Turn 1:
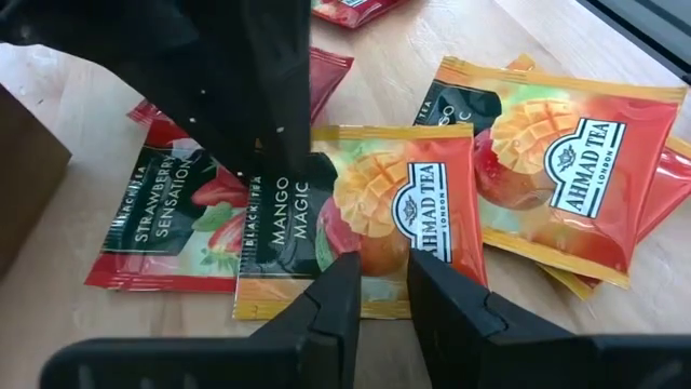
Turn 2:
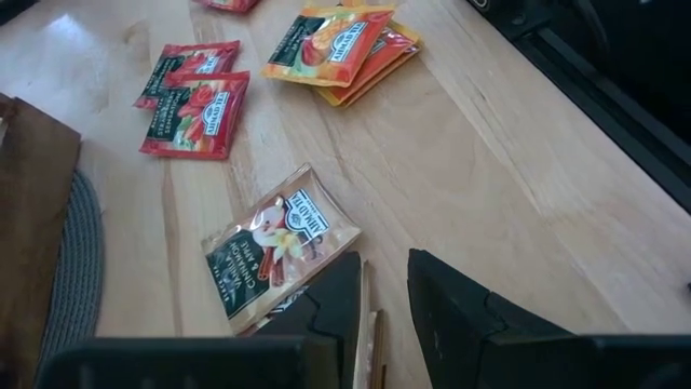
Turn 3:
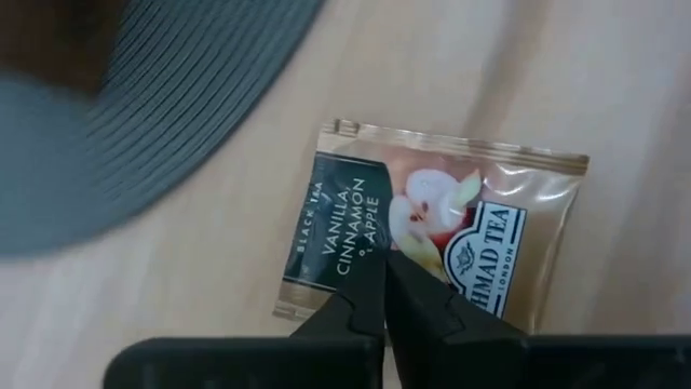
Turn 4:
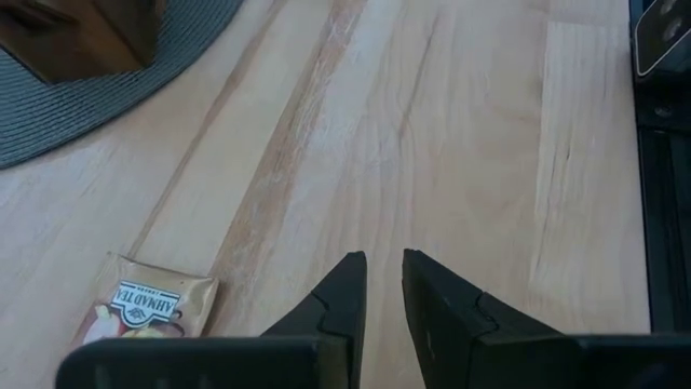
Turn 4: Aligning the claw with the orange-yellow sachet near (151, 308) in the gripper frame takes four inches to the left and two inches down.
